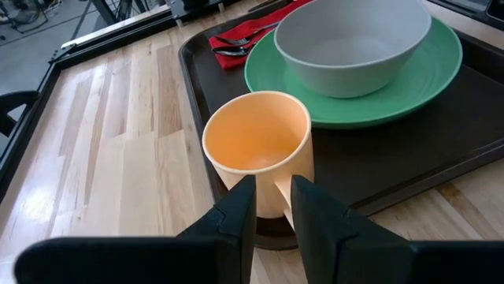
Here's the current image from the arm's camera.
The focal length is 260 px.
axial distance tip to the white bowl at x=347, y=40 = 30.8 cm.
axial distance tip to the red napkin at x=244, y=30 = 43.7 cm.
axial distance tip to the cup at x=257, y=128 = 14.3 cm.
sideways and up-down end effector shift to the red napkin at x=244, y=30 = 3.0 cm left, 9.4 cm up.
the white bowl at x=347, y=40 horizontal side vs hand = Right.
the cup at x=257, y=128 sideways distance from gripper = 0.7 cm left.
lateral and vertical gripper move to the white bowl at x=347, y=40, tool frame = 12.7 cm right, 7.1 cm up.
